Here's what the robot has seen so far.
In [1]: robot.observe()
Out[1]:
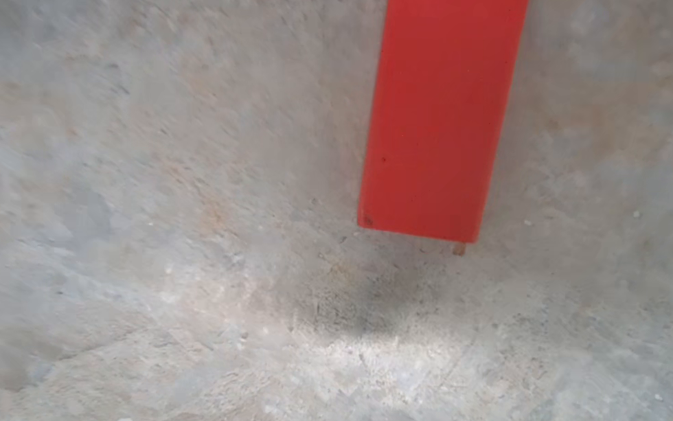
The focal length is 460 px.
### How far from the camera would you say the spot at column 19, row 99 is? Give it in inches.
5.1 inches

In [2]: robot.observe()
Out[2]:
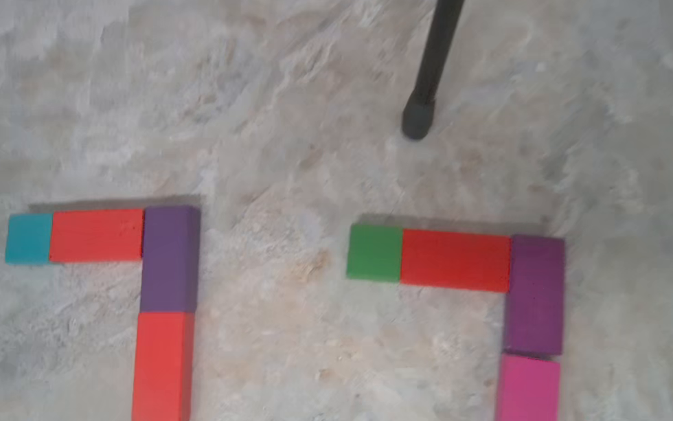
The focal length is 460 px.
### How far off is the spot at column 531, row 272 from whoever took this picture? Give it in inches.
9.8 inches

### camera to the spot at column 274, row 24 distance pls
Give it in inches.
12.7 inches

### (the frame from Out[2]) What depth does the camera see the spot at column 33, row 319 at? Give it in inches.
12.1 inches

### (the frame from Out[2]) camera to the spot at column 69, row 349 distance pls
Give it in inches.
11.8 inches

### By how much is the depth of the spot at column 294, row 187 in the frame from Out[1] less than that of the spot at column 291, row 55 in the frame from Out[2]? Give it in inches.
7.4 inches

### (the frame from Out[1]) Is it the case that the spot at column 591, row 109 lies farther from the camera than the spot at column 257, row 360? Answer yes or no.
no

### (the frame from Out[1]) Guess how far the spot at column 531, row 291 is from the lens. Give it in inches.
5.1 inches

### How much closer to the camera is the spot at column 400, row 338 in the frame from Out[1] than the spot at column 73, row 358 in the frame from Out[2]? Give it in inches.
6.4 inches

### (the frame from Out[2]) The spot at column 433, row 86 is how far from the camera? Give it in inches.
10.2 inches

